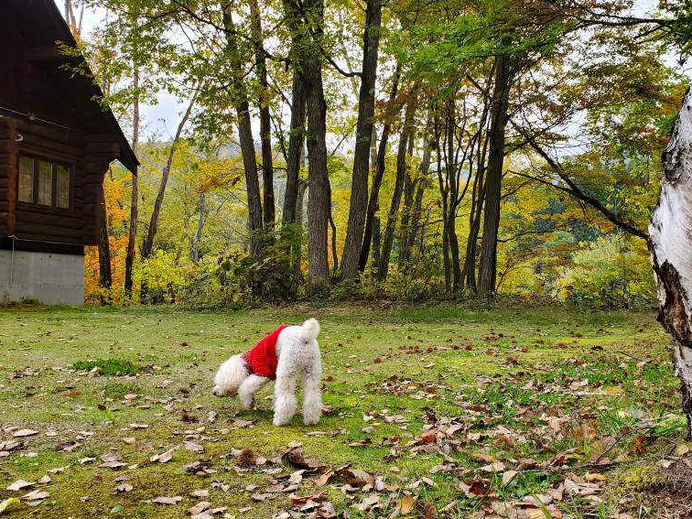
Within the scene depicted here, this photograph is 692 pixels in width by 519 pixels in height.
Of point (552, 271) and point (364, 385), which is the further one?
point (552, 271)

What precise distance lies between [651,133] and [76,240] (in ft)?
56.7

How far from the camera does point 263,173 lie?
17704mm

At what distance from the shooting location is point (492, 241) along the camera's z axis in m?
13.9

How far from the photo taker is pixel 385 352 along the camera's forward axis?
24.8 feet

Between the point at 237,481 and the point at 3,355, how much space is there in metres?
5.27

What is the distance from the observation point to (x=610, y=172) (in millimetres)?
15043

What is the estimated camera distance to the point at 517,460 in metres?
3.04

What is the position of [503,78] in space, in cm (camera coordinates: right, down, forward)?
(412, -472, 1365)

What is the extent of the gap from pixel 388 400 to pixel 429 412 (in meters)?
0.56

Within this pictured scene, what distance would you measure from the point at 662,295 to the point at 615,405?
6.36 ft

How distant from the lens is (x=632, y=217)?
47.0 ft

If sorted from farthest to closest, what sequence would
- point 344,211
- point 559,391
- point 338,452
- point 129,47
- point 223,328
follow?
1. point 344,211
2. point 129,47
3. point 223,328
4. point 559,391
5. point 338,452

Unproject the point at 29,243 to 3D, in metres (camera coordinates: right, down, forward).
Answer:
(-9.43, -0.47, 16.96)

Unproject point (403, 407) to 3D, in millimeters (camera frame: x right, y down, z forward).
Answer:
(491, 1258, 4517)

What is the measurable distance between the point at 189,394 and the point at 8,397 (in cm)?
140

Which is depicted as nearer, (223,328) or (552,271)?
(223,328)

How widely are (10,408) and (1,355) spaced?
9.95 feet

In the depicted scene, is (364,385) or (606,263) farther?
(606,263)

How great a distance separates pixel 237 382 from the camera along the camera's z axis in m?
4.42

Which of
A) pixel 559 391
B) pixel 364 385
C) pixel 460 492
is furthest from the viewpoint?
pixel 364 385

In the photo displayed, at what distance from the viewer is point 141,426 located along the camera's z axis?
155 inches

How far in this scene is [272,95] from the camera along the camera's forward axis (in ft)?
53.4
